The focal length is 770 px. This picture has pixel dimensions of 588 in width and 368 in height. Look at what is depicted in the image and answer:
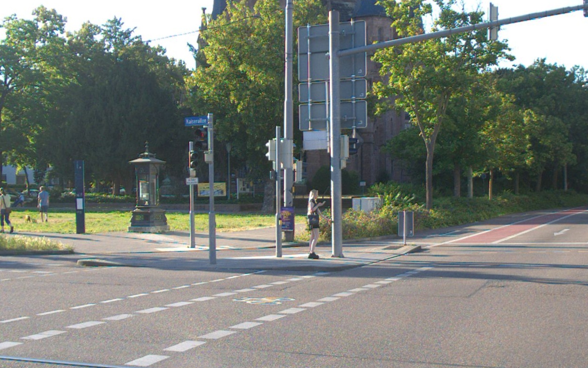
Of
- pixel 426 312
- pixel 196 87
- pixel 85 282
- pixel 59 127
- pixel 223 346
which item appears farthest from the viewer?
pixel 59 127

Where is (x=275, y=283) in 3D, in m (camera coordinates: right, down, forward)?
(-0.34, 1.76, 14.38)

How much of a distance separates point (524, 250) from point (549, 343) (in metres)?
15.1

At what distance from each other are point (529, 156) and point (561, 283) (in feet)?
172

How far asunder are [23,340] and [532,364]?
5326 millimetres

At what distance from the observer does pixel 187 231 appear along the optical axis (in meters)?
33.0

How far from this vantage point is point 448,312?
10214mm

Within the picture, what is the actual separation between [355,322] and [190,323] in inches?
79.8

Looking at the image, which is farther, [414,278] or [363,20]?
[363,20]

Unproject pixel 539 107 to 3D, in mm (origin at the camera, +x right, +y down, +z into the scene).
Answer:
(22246, -6638, 69500)

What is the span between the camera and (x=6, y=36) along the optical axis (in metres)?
71.1

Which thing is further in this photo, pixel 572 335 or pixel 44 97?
pixel 44 97

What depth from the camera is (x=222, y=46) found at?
5280cm

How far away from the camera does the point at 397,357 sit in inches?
290

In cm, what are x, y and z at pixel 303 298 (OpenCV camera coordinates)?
(14, 167, 1181)

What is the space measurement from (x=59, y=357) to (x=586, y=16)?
15095mm

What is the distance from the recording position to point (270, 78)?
5109cm

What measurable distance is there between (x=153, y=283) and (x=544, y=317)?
7.63m

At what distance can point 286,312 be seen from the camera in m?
10.3

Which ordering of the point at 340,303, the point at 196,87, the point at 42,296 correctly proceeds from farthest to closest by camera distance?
the point at 196,87
the point at 42,296
the point at 340,303

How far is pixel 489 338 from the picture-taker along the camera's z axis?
27.3 feet

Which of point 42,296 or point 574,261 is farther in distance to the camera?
point 574,261

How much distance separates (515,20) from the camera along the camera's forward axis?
18874 millimetres
